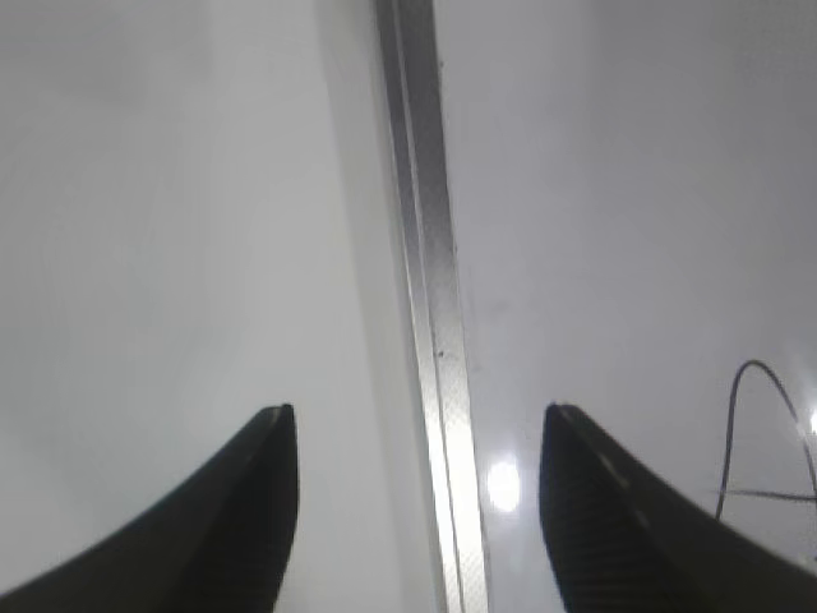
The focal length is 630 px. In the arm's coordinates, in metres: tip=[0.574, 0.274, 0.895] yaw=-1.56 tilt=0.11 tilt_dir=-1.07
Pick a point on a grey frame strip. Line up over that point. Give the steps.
Grey frame strip: pixel (449, 392)
Going straight down, the gripper lands at: (389, 291)
Error right in the image ≈ 0.024 m
Error up in the image ≈ -0.040 m
Image right, in the arm's axes = (cos(yaw), sin(yaw)) = (cos(-1.56), sin(-1.56)) = (0.011, -1.000)
Image up, in the arm's axes = (-sin(yaw), cos(yaw)) = (1.000, 0.011)
Move = error right · image right + error up · image up = 0.024 · (0.011, -1.000) + (-0.040) · (1.000, 0.011) = (-0.040, -0.024) m
Target = tip + move = (0.574, 0.274) + (-0.040, -0.024) = (0.534, 0.250) m
Length of the move = √((-0.040)² + (-0.024)²) = 0.047 m
Lined up already (within 0.02 m)? 0.047 ≥ 0.02, so no
